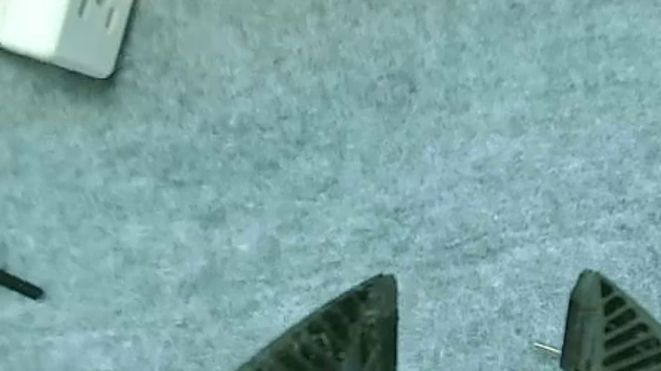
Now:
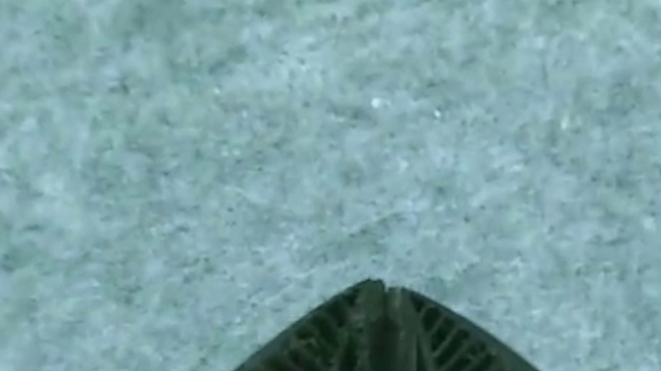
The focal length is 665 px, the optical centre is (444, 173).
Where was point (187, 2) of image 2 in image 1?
[227, 278]
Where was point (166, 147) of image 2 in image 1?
[212, 362]
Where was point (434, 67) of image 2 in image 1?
hidden
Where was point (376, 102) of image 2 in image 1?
hidden
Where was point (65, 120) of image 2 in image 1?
[152, 346]
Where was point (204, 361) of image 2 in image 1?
out of view
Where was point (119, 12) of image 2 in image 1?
[186, 283]
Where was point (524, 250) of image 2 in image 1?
out of view
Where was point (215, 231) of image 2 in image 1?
out of view
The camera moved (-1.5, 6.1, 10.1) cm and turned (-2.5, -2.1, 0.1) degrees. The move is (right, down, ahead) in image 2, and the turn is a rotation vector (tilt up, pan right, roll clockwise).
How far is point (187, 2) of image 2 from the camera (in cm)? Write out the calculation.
Same point in image 1: (227, 278)
Lens distortion: small
With the camera's turn undone = (227, 278) rotated by (2.5, 2.1, -0.1) degrees = (255, 248)
Shift in y = 248 - 2 = 246 px
Pixels from centre = 248 - 173 = 75 px
Depth = (focal length * move down - pixels from centre * move ahead) / shift = (665 * 6.1 - 75 * 10.1) / 246 = (4056.5 - 757.5) / 246 = 3299 / 246 = 13.4 cm
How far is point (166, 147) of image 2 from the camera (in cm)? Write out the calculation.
Same point in image 1: (212, 362)
Lens distortion: small
With the camera's turn undone = (212, 362) rotated by (2.5, 2.1, -0.1) degrees = (242, 329)
Shift in y = 329 - 147 = 182 px
Pixels from centre = 329 - 173 = 156 px
Depth = (focal length * move down - pixels from centre * move ahead) / shift = (665 * 6.1 - 156 * 10.1) / 182 = (4056.5 - 1575.6) / 182 = 2480.9 / 182 = 13.6 cm
